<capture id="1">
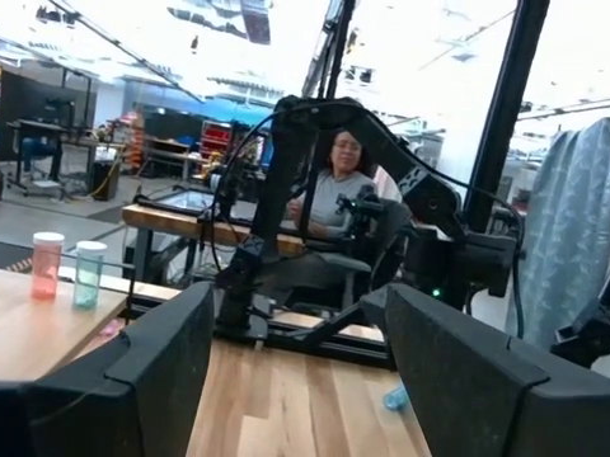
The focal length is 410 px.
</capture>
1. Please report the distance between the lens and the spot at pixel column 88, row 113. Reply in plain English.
Estimated at 15.8 ft.
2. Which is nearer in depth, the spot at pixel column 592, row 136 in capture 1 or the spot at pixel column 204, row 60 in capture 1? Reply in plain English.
The spot at pixel column 592, row 136 in capture 1 is closer to the camera.
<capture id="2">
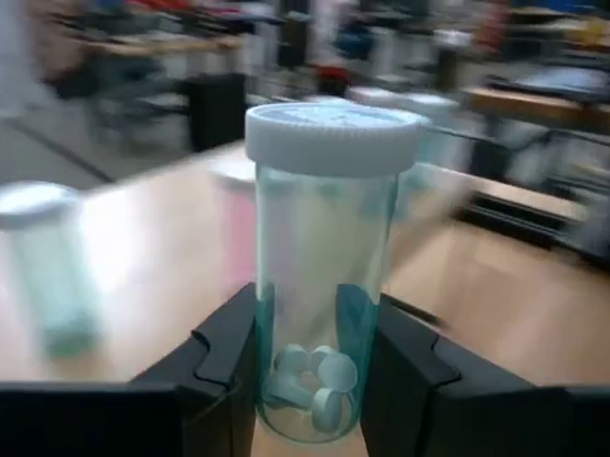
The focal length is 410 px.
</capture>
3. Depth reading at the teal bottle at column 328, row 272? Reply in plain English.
0.2 ft, roughly.
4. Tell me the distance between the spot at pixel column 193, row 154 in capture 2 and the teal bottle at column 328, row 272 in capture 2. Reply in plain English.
I get 10.9 ft.
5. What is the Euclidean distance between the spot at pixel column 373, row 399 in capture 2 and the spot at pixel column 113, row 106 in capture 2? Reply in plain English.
Close to 12.1 ft.
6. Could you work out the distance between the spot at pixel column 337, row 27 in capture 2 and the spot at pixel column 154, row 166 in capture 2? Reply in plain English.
About 9.2 ft apart.
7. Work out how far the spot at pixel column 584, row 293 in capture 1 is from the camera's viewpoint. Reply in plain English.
Looks like 8.1 ft.
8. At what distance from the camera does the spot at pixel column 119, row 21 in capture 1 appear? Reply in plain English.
The depth is 15.1 ft.
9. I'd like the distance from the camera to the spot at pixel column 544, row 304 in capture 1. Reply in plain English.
8.3 ft.
